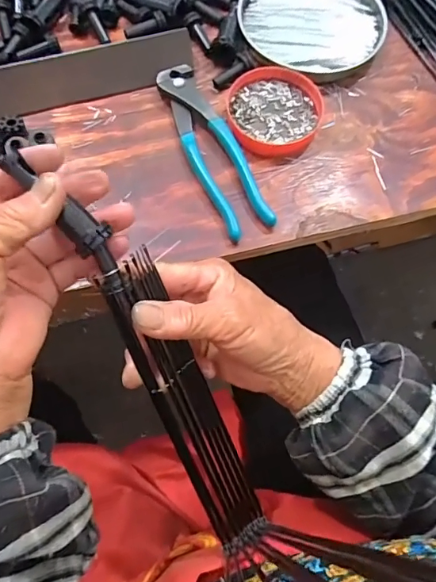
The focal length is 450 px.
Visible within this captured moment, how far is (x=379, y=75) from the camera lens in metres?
0.421

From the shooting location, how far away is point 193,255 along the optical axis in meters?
0.345

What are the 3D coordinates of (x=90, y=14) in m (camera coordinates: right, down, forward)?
(-0.114, -0.247, 0.406)

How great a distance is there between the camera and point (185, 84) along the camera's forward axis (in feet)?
1.265

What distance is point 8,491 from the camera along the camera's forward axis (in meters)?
0.201

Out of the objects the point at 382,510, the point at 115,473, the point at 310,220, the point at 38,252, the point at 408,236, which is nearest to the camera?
the point at 38,252

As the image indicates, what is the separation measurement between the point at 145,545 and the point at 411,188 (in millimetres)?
415

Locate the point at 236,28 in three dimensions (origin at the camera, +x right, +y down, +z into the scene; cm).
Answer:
(1.7, -23.7, 41.1)

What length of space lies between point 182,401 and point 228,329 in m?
0.063

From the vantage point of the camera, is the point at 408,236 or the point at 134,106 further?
the point at 408,236

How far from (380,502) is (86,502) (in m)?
0.187

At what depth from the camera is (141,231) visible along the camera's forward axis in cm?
34.7

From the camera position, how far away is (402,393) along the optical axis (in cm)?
27.5

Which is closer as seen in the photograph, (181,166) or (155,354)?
(155,354)

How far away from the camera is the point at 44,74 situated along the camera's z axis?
1.289 ft

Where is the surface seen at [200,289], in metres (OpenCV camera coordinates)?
(-0.011, -0.001, 0.292)

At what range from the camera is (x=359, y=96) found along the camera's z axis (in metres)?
0.410

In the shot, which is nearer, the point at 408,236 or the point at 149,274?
the point at 149,274

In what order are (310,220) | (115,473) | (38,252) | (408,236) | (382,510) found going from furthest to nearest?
(408,236) > (115,473) > (310,220) > (382,510) > (38,252)

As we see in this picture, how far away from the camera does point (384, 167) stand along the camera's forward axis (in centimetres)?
38.4

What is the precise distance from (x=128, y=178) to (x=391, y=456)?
0.917ft

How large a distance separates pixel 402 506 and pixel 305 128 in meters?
0.295

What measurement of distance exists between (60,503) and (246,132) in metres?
0.304
